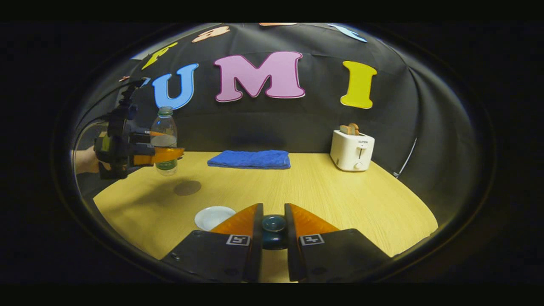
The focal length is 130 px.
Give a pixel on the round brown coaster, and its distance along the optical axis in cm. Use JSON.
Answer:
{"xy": [187, 187], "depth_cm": 33.9}

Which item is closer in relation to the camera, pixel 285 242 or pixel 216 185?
pixel 285 242

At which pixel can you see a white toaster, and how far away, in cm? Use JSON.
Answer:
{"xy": [352, 149], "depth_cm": 37.5}

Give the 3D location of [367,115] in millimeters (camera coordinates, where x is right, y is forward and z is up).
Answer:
(464, 439, 261)

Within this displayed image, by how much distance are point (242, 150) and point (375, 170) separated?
0.640 m

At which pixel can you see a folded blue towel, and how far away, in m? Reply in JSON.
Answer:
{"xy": [249, 158], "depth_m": 0.532}

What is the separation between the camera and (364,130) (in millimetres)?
491

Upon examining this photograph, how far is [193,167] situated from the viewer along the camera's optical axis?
1.574ft

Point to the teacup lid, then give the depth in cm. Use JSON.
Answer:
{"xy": [273, 229], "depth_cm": 10.2}

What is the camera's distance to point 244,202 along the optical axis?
0.295m

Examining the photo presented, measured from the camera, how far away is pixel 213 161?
1.630 feet

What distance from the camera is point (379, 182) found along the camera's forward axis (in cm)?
33.0

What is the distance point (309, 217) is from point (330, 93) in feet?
1.745

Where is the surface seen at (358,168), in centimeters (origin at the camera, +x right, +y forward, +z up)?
(32.4, 40.1, -2.3)

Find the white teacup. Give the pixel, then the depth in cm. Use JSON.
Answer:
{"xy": [213, 216], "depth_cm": 22.2}

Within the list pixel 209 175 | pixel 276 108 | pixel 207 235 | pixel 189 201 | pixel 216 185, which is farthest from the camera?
pixel 276 108

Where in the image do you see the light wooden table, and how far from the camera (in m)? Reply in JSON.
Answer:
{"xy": [322, 191], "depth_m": 0.327}

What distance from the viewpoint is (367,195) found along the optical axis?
10.87 inches

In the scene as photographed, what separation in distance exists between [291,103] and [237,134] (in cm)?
28.7

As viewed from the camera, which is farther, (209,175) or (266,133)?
(266,133)

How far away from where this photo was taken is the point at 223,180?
15.54 inches

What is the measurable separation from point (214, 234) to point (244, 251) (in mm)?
27

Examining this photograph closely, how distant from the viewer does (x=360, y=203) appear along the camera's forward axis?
0.255 m
